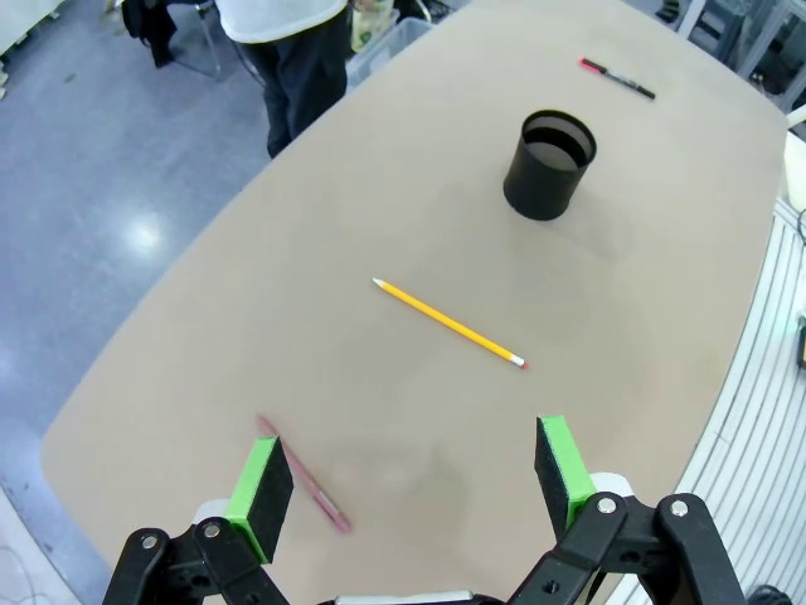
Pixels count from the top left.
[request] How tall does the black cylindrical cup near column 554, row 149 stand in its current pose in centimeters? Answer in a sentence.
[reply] Its top is 9.8 centimetres up.
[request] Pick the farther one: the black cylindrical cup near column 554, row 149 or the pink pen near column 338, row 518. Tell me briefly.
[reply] The black cylindrical cup.
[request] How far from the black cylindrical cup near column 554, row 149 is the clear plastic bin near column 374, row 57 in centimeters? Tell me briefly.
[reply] Estimated: 153.5 centimetres.
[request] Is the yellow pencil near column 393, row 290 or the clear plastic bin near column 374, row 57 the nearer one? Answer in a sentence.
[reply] The yellow pencil is nearer.
